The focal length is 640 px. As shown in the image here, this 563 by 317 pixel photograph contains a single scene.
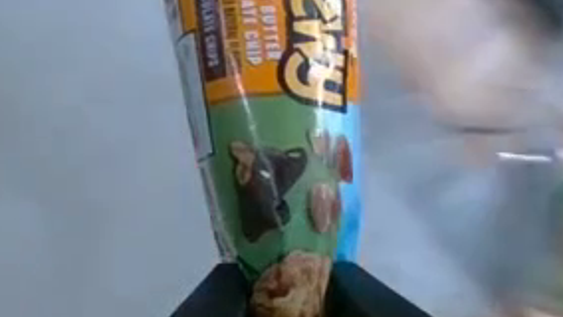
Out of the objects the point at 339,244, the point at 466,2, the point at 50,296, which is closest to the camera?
the point at 339,244

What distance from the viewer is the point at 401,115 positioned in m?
0.368

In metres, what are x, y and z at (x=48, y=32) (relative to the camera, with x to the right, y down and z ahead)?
(-0.114, -0.061, 0.305)

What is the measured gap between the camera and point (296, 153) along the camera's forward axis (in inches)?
3.72

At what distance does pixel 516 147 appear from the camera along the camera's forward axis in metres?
0.390

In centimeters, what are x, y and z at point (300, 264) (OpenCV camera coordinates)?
(0.2, 1.5, 9.2)

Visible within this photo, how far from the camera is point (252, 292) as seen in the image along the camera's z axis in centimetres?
9.3

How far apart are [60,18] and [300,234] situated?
25.6cm

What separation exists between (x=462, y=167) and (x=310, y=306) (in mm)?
301

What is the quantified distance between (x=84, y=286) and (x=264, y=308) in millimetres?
224

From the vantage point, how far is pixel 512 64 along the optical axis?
1.309ft

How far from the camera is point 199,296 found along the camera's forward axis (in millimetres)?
88

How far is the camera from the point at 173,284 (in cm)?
30.7

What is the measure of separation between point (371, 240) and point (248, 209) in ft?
0.861

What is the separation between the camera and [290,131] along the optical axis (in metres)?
0.095

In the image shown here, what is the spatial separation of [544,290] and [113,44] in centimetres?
27.7

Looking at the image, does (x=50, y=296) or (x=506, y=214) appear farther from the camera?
(x=506, y=214)

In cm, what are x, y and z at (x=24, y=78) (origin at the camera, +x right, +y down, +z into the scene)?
(-12.3, -3.8, 29.7)

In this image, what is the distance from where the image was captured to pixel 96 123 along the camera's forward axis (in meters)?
0.306

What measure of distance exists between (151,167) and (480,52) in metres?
0.210

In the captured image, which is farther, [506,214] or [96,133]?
[506,214]

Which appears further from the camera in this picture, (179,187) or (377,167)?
(377,167)

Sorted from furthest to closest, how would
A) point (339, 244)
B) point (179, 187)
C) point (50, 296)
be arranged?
point (179, 187) → point (50, 296) → point (339, 244)
